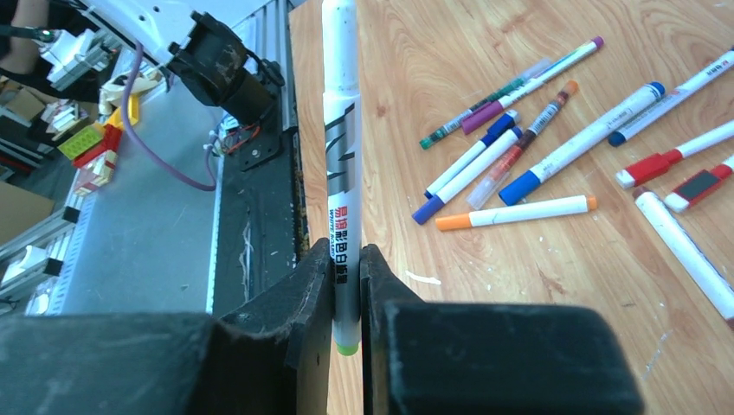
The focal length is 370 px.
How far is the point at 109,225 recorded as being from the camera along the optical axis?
637mm

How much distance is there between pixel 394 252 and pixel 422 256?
0.029 metres

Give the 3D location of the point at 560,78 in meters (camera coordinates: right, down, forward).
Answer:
(0.181, -0.117, 0.338)

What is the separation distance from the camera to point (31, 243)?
28.86 inches

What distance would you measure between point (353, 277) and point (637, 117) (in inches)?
11.06

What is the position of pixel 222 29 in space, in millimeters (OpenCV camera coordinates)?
(-168, -210, 440)

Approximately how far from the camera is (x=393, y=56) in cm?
46.7

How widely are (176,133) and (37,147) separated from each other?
407.4 cm

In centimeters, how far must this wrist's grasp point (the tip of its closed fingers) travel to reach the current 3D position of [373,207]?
23.0

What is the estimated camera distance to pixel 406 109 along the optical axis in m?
0.416

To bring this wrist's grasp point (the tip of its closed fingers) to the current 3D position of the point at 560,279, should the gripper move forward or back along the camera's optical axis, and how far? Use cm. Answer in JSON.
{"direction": "forward", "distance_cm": 11.7}

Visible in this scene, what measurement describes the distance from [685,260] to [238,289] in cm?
39.4

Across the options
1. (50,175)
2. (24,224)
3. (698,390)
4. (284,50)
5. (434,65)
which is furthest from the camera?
(50,175)

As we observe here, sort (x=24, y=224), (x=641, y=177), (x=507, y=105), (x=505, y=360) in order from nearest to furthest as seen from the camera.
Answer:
(x=505, y=360) < (x=641, y=177) < (x=507, y=105) < (x=24, y=224)

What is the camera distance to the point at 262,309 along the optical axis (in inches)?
3.11

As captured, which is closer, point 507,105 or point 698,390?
point 698,390

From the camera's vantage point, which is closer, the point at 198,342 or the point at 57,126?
the point at 198,342

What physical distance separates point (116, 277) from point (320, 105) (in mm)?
402

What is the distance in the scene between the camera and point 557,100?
0.320 m

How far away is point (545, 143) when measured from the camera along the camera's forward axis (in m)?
0.317

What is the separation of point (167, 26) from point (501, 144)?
0.379 meters

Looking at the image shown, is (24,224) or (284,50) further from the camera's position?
(24,224)

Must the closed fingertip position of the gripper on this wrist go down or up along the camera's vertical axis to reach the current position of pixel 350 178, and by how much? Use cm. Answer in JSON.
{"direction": "up", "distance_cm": 2.6}

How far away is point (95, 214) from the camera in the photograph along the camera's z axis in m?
0.683

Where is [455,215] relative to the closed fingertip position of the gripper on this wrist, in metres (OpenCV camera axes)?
(0.085, -0.009, 0.169)

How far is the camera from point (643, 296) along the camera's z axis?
9.40 inches

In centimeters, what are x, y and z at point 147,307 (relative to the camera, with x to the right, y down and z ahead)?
(-28.3, 13.4, 48.4)
